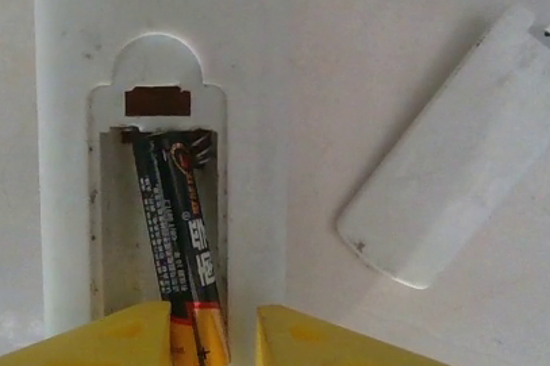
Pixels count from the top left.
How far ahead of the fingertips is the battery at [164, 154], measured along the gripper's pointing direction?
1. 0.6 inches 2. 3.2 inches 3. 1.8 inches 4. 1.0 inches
1
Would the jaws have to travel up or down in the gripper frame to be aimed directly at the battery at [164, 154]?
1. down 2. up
2
